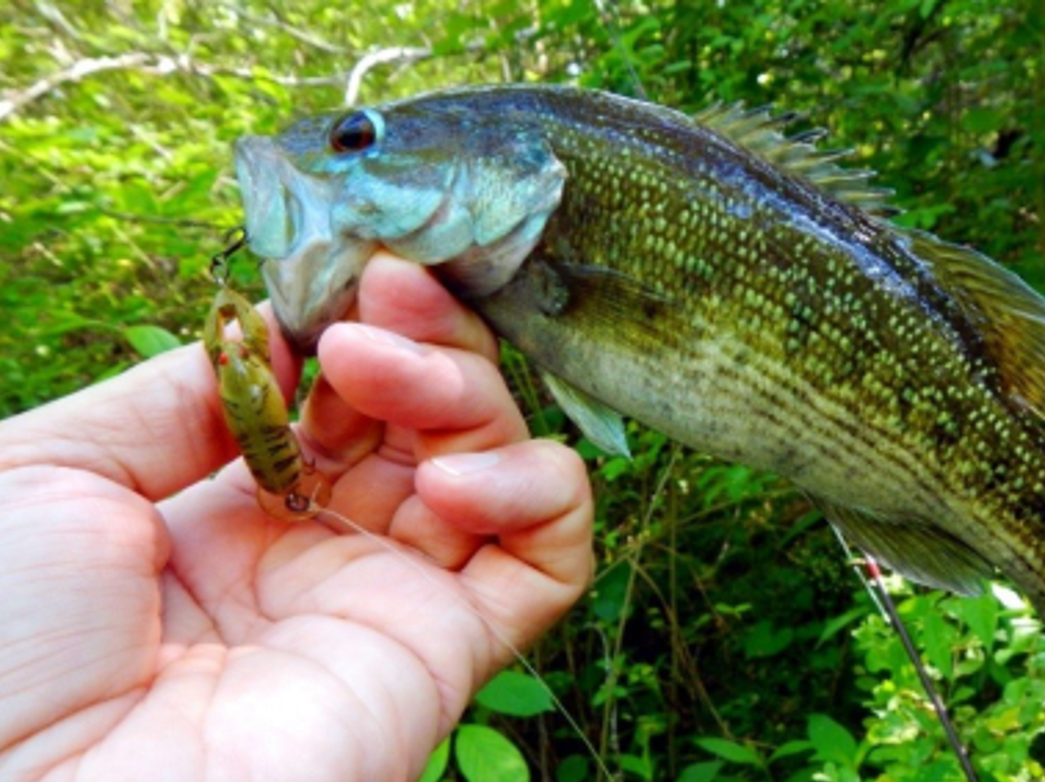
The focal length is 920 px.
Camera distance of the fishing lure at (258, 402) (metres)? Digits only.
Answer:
0.17
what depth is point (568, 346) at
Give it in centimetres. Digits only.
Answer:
20
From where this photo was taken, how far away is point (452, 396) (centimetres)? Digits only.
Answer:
19
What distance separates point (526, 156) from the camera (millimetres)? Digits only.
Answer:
197
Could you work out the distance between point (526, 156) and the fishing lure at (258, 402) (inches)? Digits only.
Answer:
3
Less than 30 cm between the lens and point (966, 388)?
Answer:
Yes
